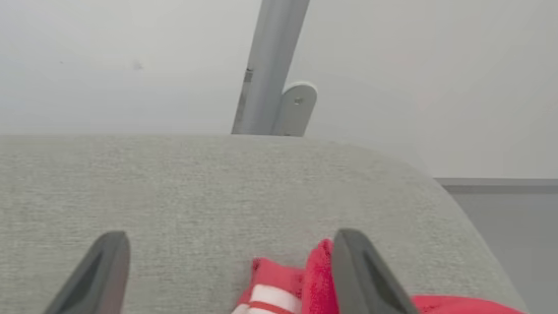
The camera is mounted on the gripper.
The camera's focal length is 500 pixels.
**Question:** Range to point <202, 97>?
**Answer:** Approx. 491 millimeters.

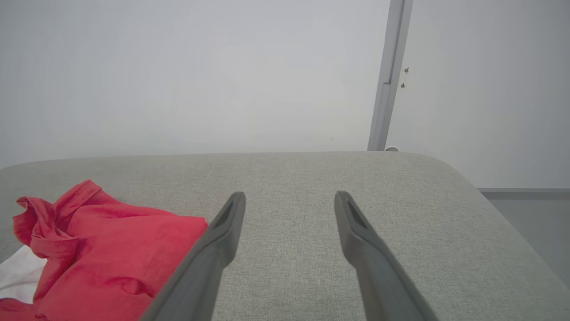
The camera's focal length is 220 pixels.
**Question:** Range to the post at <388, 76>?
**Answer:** Approx. 569 millimeters.

